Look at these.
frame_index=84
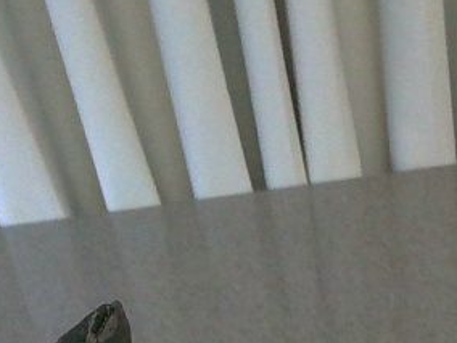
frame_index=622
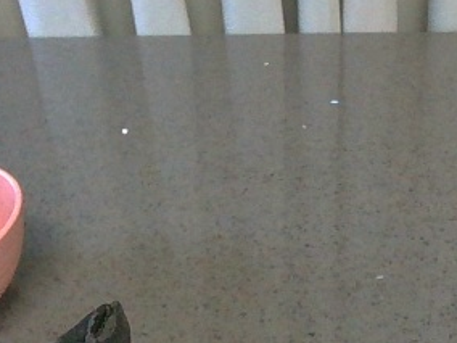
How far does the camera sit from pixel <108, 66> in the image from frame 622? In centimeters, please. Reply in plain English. The distance from the camera to pixel <108, 66> in the image from frame 622 is 66.0 centimetres.
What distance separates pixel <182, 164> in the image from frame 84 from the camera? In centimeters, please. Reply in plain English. The camera sees pixel <182, 164> in the image from frame 84 at a depth of 76.1 centimetres.
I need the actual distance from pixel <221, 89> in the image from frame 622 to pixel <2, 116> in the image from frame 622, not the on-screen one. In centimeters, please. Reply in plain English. Between pixel <221, 89> in the image from frame 622 and pixel <2, 116> in the image from frame 622, the distance is 18.8 centimetres.
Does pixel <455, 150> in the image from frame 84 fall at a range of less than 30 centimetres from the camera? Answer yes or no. No
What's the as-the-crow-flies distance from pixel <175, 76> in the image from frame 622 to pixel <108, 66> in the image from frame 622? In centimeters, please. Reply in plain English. As the crow flies, pixel <175, 76> in the image from frame 622 to pixel <108, 66> in the image from frame 622 is 7.7 centimetres.
